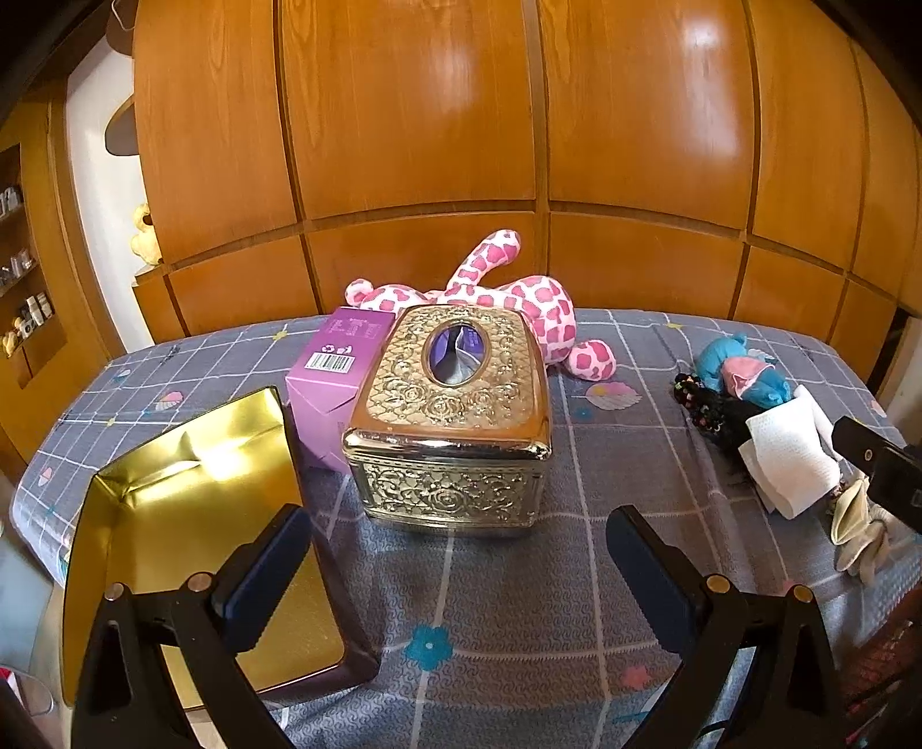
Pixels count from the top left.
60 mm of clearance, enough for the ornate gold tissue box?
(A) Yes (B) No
B
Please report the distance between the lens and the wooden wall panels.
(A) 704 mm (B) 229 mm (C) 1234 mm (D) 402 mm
D
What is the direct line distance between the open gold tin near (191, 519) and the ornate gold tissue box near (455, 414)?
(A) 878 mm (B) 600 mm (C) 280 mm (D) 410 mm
C
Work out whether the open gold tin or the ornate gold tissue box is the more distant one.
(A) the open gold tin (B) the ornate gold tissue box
A
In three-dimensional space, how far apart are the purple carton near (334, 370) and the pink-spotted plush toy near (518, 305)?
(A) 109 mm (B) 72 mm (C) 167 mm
C
